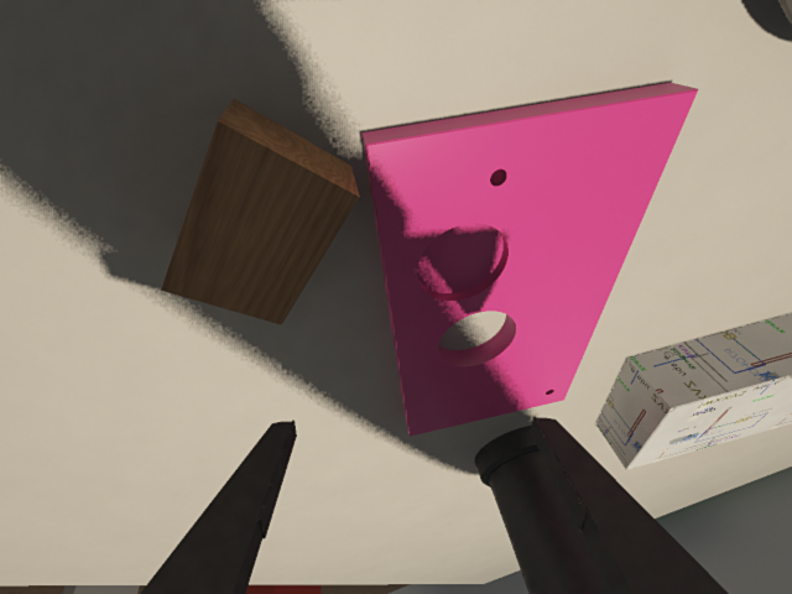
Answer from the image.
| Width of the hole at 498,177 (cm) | 0.7 |
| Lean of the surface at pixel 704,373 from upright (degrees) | 0 |
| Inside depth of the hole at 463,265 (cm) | 0.6 |
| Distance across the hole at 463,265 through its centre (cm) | 4.2 |
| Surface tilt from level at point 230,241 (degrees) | 0 |
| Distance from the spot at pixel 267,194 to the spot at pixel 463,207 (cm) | 7.2 |
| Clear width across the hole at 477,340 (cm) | 4.5 |
